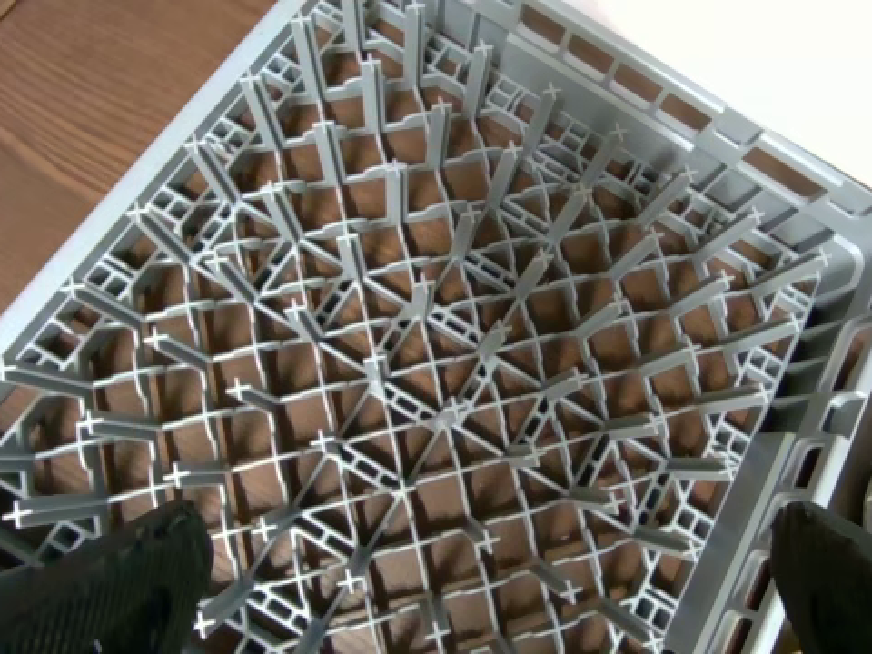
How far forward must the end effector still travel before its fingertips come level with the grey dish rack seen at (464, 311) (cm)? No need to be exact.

33 cm

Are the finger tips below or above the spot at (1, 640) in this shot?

Above

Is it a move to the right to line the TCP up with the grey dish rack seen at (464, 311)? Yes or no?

No

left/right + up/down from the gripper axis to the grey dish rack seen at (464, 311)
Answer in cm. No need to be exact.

Left 2 cm; down 11 cm

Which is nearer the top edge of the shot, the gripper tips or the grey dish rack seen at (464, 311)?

The grey dish rack seen at (464, 311)

